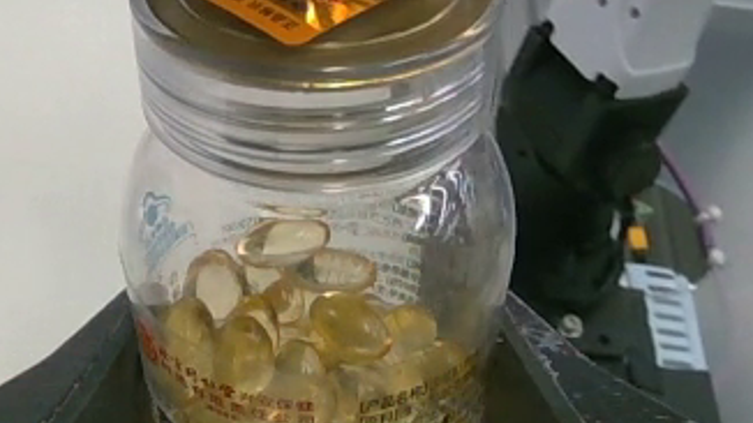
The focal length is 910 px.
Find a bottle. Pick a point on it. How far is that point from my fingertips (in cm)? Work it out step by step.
Where the fingertips would meet: at (323, 308), depth ≈ 14.9 cm
Bottle: at (319, 202), depth ≈ 9.4 cm
Ahead = object depth − fingertip depth = 9.4 − 14.9 = -5.5 cm
Right of the fingertips ≈ 0.0 cm
Down from the fingertips ≈ -1.7 cm
Straight-line distance = √(ahead² + right² + down²) = √((-5.5)² + 0.0² + (-1.7)²) = 5.8 cm
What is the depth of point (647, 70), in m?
0.438
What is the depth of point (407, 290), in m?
0.104
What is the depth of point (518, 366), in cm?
11.2
